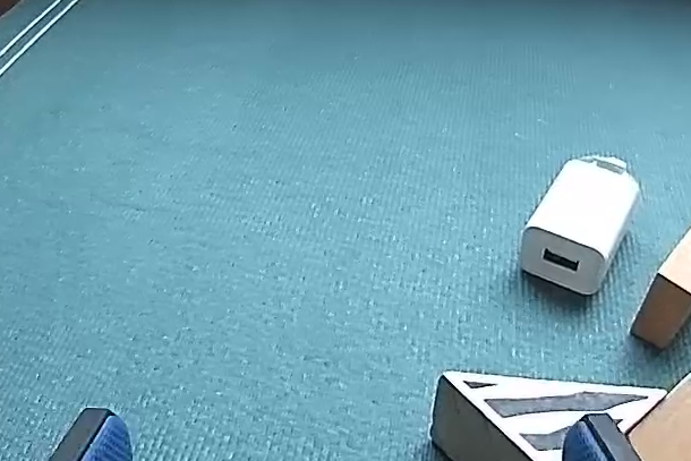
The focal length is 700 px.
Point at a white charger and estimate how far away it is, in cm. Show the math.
Pixel: (577, 224)
Endpoints: (540, 201), (622, 238)
Apparent span = sqrt((622 - 540)**2 + (238 - 201)**2) = 90 px
Physical span ~ 3.0 cm
Depth = focal length * physical span / apparent span = 700 * 3.0 / 90 = 23.3 cm
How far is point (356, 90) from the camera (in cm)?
32.1
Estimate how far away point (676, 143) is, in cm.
28.7
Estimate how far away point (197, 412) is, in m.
0.19
